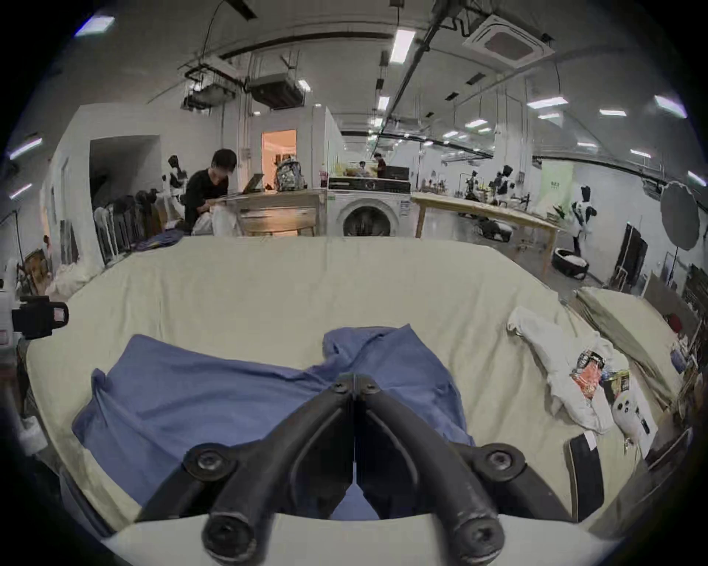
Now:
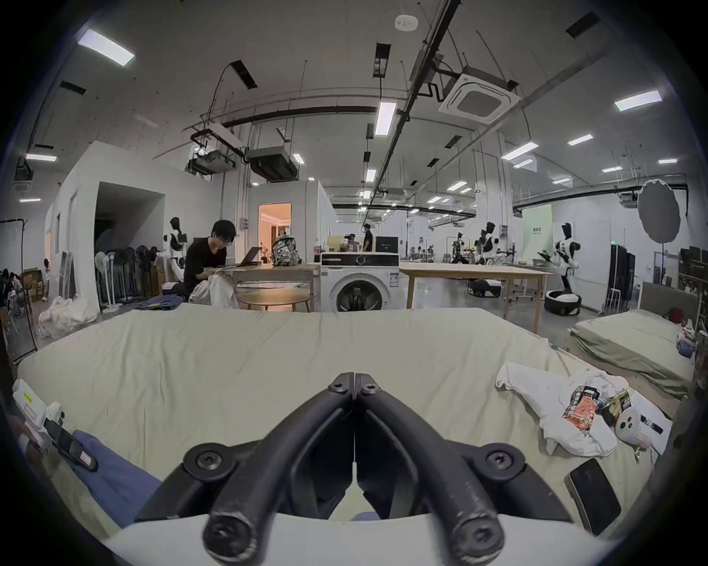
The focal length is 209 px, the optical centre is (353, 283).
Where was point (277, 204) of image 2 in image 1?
[281, 131]
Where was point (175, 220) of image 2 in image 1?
[173, 158]
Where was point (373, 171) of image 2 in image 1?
[386, 99]
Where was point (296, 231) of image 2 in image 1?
[302, 157]
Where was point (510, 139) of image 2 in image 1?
[538, 88]
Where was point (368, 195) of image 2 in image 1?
[379, 123]
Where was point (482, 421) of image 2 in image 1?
[492, 364]
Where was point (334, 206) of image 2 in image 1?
[343, 133]
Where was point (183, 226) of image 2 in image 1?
[181, 163]
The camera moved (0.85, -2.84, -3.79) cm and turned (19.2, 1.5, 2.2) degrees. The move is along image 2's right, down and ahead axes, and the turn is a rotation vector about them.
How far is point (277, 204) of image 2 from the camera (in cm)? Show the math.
In image 1: (281, 131)
Lens distortion: too large to triangulate
Depth by eye ≈ 613.0 cm
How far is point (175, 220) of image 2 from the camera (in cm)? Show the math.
In image 1: (173, 158)
Lens distortion: too large to triangulate
Depth by eye ≈ 279.9 cm
